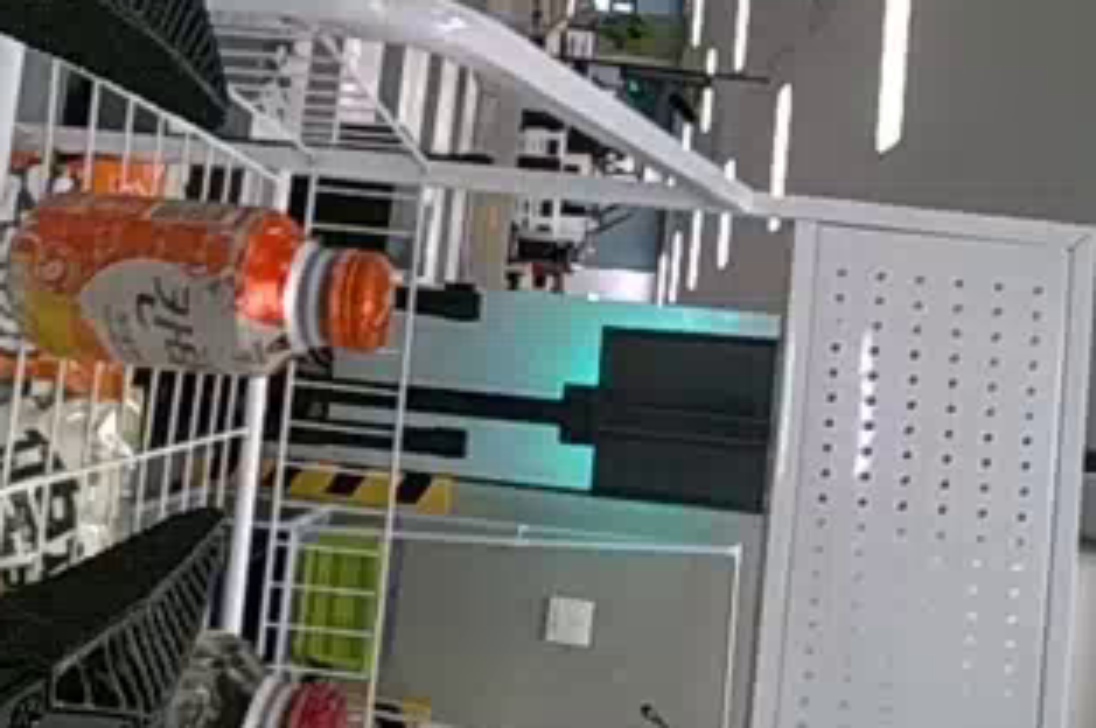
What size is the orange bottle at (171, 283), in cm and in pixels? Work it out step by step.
True size ~ 13.6 cm
Edges: (13, 270), (390, 303)
Apparent size = sqrt((390 - 13)**2 + (303 - 270)**2) = 378 px
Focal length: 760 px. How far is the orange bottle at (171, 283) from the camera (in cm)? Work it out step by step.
Distance = focal length * true size / apparent size = 760 * 13.6 / 378 = 27.3 cm
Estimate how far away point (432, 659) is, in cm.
212.0
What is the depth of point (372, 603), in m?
1.834
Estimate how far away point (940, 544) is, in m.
0.474
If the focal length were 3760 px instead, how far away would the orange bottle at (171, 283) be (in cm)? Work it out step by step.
Distance = focal length * true size / apparent size = 3760 * 13.6 / 378 = 135.3 cm
